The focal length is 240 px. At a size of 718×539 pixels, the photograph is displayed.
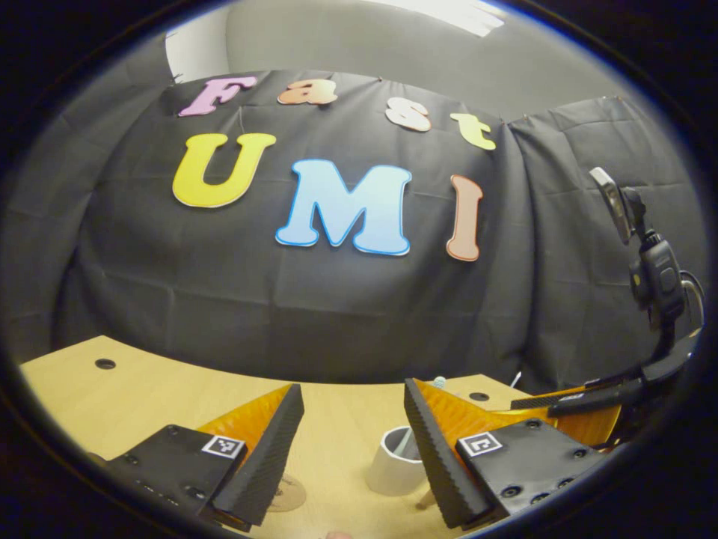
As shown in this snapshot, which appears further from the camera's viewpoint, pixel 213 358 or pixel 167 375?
pixel 213 358

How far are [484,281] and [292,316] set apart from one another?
0.705 meters

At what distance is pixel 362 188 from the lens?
2.484ft

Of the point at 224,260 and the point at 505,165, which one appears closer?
the point at 224,260

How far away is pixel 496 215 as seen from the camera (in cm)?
86.4

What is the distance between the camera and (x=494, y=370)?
2.693ft

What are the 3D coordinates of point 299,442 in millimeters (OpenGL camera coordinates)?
(-96, -319, -285)

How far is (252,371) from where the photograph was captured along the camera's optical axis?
60.8 cm

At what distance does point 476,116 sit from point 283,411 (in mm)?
1439

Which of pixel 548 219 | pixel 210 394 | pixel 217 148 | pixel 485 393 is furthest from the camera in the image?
pixel 548 219

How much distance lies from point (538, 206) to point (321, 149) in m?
0.977

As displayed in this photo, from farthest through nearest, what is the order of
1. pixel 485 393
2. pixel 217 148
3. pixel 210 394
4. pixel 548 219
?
1. pixel 548 219
2. pixel 217 148
3. pixel 485 393
4. pixel 210 394

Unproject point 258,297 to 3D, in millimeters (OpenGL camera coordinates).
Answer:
(-290, -90, -641)

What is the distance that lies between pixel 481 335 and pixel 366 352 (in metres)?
0.467

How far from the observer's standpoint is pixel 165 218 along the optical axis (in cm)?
57.7

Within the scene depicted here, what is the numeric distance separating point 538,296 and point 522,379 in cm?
43.0

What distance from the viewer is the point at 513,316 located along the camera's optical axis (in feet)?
2.777

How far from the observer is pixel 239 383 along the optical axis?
1.485 ft

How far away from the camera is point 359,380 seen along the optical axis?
69.4cm

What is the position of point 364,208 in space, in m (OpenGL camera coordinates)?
(0.019, 0.225, -0.755)

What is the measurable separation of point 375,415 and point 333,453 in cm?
16.6

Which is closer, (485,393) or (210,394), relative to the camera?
(210,394)

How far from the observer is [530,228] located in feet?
2.857
